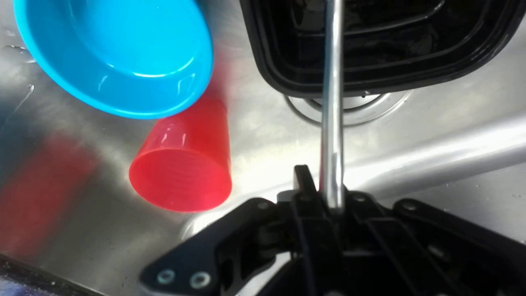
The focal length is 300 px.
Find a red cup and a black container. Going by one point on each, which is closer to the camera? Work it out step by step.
Red cup: pixel (179, 169), depth ≈ 23.2 cm
Black container: pixel (419, 42), depth ≈ 20.4 cm
Comparison: 20.4 < 23.2
Closer to the camera: black container
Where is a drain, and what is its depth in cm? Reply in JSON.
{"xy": [364, 108], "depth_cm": 28.1}
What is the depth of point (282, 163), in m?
0.331
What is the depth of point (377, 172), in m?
0.314
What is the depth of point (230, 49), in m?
0.242
